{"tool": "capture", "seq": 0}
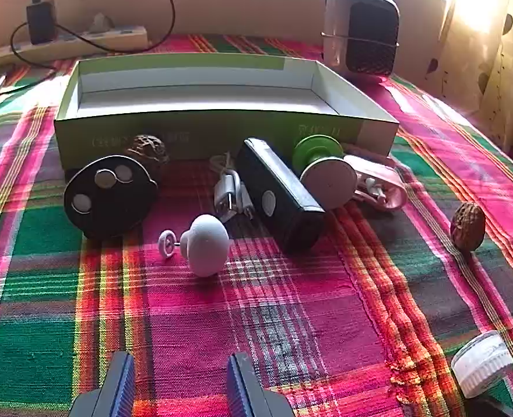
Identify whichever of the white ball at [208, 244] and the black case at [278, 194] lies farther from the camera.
The black case
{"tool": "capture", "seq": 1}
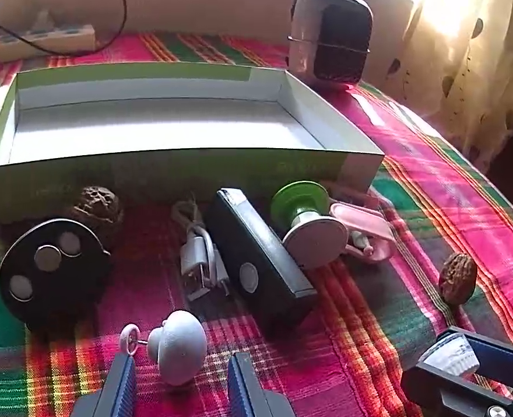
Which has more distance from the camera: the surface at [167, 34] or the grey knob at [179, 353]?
The surface at [167, 34]
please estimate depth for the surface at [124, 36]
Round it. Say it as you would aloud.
Forty-nine centimetres
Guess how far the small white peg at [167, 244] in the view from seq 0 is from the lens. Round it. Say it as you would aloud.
Sixteen centimetres
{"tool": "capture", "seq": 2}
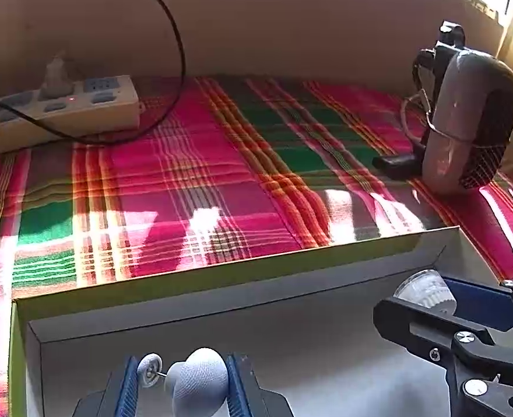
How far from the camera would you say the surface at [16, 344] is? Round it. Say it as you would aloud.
Ten centimetres
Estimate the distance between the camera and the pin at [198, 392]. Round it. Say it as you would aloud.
Nine centimetres
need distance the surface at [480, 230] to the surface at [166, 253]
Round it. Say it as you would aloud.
Twenty-seven centimetres
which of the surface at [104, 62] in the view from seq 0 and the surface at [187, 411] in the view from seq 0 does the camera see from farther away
The surface at [104, 62] in the view from seq 0
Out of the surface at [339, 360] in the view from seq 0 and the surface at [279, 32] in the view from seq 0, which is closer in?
The surface at [339, 360] in the view from seq 0
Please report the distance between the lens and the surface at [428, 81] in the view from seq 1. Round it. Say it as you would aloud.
Seventy-four centimetres
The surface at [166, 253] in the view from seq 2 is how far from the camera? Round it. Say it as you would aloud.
Eighteen centimetres
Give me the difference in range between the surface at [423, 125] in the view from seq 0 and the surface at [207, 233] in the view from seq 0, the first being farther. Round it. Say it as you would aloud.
Twenty-four centimetres
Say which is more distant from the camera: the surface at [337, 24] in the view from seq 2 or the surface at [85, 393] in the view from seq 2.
The surface at [337, 24] in the view from seq 2
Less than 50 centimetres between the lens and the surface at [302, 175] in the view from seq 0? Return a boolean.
True
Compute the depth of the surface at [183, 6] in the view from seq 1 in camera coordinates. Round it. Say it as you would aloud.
Fifty-three centimetres
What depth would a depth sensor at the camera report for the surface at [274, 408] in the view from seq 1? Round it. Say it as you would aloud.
Eight centimetres
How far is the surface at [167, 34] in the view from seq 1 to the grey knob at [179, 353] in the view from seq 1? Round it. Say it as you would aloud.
Fifty-five centimetres
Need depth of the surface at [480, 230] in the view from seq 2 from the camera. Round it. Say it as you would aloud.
Twenty-eight centimetres
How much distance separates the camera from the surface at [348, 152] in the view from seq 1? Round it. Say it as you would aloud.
Twenty-two centimetres
